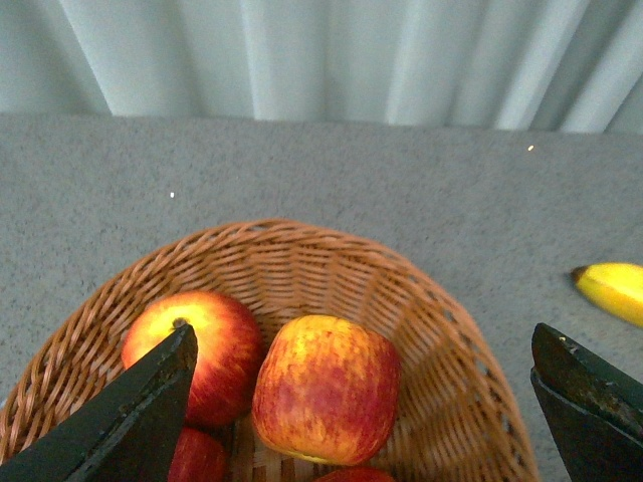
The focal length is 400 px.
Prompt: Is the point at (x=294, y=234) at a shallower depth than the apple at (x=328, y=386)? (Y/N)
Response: N

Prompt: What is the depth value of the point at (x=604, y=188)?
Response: Around 37.9 centimeters

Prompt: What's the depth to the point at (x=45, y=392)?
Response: Around 19.3 centimeters

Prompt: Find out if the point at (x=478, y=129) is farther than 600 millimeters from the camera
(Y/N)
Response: N

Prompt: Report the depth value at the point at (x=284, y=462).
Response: Around 22.2 centimeters

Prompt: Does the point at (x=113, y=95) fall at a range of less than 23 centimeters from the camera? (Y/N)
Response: N

